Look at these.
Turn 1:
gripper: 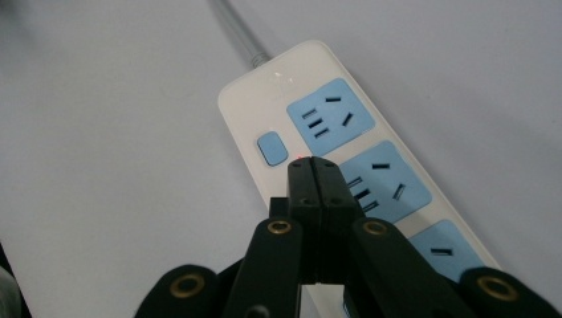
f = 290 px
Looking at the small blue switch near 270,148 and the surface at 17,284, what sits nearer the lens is the small blue switch near 270,148.
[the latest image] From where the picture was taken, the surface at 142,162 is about 19.4 cm away.
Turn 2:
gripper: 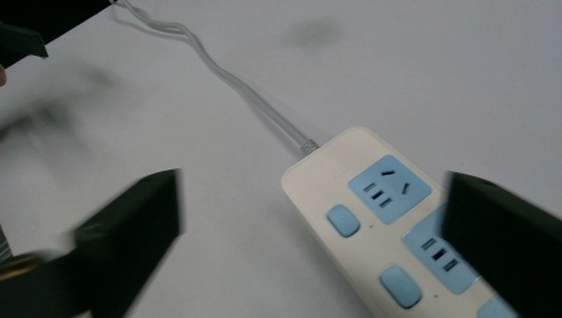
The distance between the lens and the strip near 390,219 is 15.3 cm.
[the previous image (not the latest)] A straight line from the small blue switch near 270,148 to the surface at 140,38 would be 17.1 cm long.
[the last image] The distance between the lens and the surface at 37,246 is 24.0 cm.
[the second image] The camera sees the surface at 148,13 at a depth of 45.2 cm.
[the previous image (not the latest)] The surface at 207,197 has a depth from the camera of 17.5 cm.
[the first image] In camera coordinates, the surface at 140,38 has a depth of 23.6 cm.
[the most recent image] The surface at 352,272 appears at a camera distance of 14.4 cm.
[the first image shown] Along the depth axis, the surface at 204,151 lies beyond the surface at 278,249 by 12.3 cm.
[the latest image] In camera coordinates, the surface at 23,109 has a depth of 38.0 cm.
